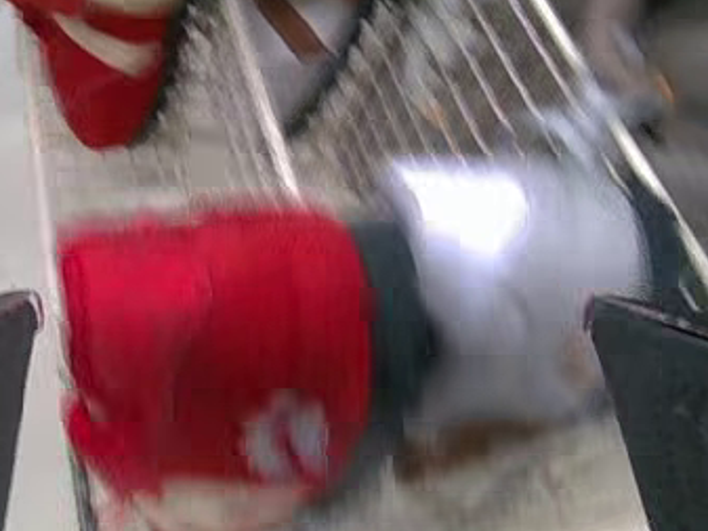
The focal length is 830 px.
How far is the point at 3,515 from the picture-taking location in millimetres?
86

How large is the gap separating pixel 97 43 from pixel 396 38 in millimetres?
105

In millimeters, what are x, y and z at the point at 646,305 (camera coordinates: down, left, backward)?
(5, -34, -100)

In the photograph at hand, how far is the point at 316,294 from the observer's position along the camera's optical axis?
160 mm

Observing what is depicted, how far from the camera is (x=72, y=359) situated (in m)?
0.14

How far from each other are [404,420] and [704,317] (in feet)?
0.33

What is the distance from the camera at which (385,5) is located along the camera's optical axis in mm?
287

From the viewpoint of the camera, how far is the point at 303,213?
0.557 ft

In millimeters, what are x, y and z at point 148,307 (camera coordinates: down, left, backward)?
(7, 37, -145)

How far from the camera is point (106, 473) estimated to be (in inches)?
6.16

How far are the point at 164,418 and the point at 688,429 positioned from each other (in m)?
0.10

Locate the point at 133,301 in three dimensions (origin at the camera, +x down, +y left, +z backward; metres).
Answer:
(0.006, 0.040, -0.144)

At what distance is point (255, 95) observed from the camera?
0.813ft

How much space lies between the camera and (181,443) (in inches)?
6.07

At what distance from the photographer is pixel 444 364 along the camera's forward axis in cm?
18.5
